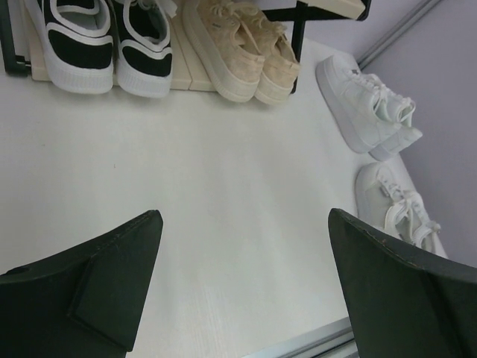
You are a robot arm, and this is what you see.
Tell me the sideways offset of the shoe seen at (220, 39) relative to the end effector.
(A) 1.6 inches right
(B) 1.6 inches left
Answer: B
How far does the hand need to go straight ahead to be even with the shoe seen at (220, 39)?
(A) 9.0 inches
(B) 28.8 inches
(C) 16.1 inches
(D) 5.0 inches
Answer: C
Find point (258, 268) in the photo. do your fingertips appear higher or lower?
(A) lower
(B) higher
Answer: B
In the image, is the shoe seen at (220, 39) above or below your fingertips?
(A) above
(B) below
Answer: A
